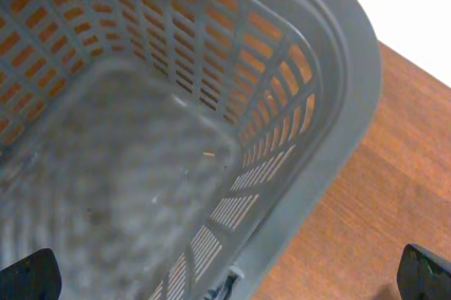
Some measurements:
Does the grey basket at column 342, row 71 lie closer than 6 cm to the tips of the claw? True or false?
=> False
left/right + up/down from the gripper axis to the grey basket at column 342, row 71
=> Right: 5.1 cm, up: 3.3 cm
